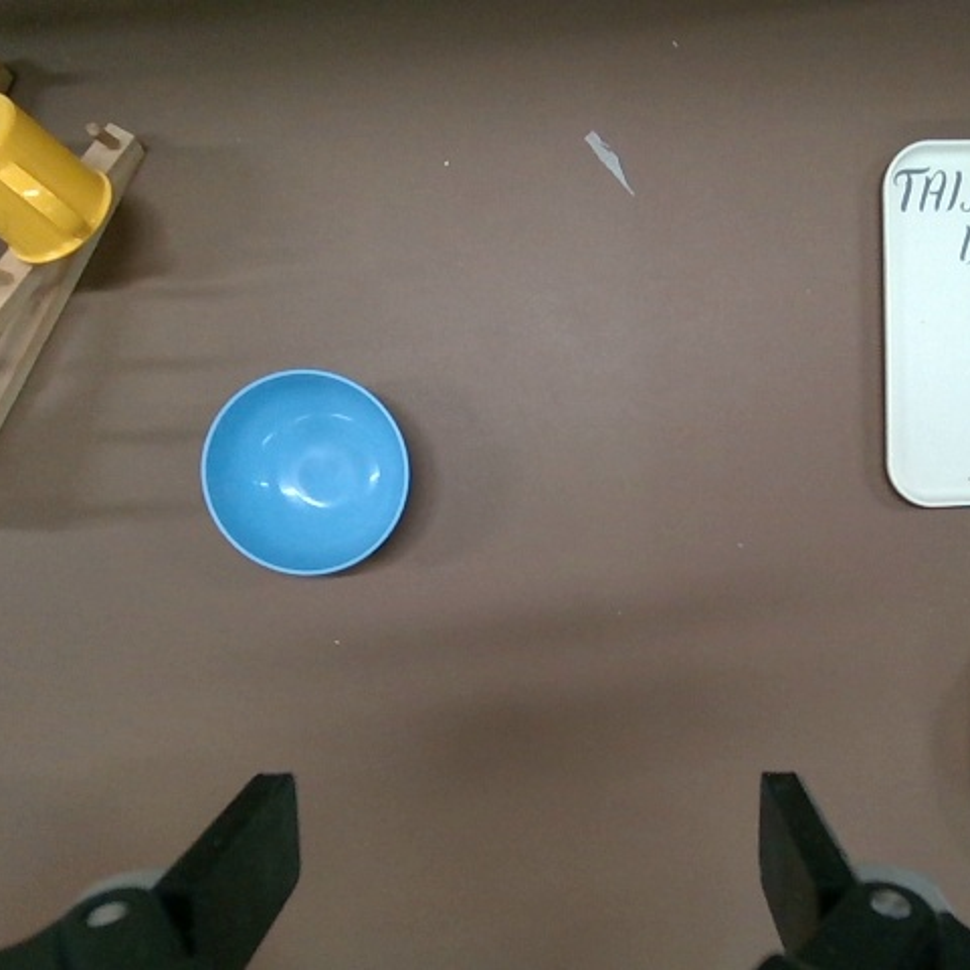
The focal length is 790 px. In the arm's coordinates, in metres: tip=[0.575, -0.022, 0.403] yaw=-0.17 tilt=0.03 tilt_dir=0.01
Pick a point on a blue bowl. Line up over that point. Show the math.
Blue bowl: at (302, 455)
Where the gripper would land: (548, 534)
Error right in the image ≈ -0.170 m
Error up in the image ≈ 0.061 m
Image right, in the arm's axes = (cos(yaw), sin(yaw)) = (cos(-0.17), sin(-0.17)) = (0.986, -0.169)
Image up, in the arm's axes = (-sin(yaw), cos(yaw)) = (0.169, 0.986)
Move = error right × image right + error up × image up = -0.170 × (0.986, -0.169) + 0.061 × (0.169, 0.986) = (-0.157, 0.089) m
New position = tip + move = (0.575, -0.022) + (-0.157, 0.089) = (0.418, 0.067) m
Length of the move = √((-0.157)² + 0.089²) = 0.180 m
Lined up to begin with (within 0.02 m)? 0.180 ≥ 0.02, so no
